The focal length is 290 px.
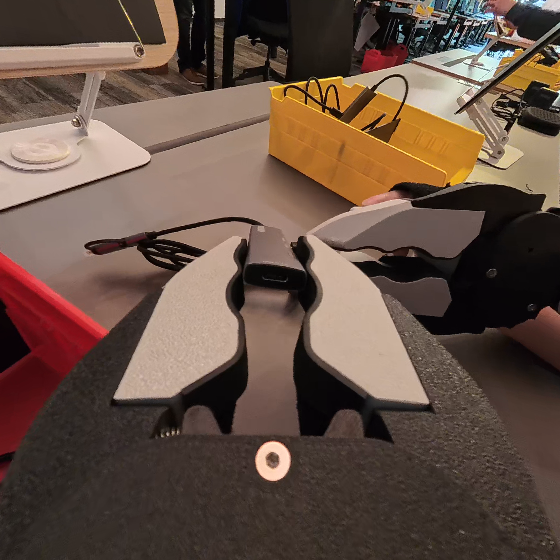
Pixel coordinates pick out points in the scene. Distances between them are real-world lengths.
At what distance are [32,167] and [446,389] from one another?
0.462 metres

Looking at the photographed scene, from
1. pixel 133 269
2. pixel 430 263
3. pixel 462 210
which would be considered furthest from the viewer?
pixel 133 269

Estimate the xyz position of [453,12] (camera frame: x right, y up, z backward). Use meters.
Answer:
(2.719, 4.218, -4.229)

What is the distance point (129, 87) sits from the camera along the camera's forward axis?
2.274m

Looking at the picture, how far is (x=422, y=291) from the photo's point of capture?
0.167 metres

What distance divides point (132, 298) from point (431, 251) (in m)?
0.243

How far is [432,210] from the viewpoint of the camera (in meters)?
0.145

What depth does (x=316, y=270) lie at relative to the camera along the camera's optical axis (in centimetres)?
10.4

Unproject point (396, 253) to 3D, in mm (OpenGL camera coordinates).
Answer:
(87, 21, -215)

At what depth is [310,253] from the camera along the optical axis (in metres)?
0.114

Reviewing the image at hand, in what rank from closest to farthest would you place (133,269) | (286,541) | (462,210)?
(286,541) → (462,210) → (133,269)

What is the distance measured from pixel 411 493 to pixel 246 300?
0.795 ft

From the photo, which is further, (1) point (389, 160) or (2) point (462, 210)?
(1) point (389, 160)

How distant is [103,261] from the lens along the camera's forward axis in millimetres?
280

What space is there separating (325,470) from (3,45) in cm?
37.3

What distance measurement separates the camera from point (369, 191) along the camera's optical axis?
399 mm

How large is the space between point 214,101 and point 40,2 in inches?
15.79

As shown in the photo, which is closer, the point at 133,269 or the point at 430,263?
the point at 430,263

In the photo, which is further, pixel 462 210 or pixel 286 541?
pixel 462 210

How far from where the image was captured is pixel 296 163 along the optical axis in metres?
0.457

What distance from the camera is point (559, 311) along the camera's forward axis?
172 mm

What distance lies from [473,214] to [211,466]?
0.536 ft

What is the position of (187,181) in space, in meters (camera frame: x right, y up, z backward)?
(-0.131, 0.141, -0.391)
